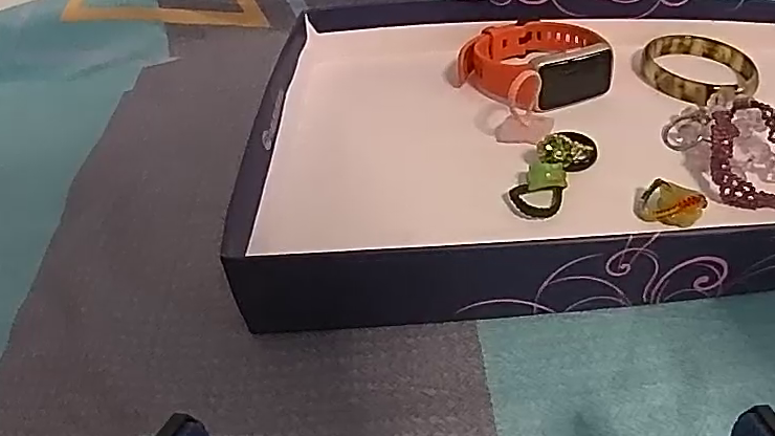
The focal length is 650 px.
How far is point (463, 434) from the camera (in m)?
0.165
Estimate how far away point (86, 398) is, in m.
0.169
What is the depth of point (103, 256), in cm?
21.8
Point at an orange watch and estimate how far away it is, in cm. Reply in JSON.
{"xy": [535, 63], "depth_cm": 26.6}
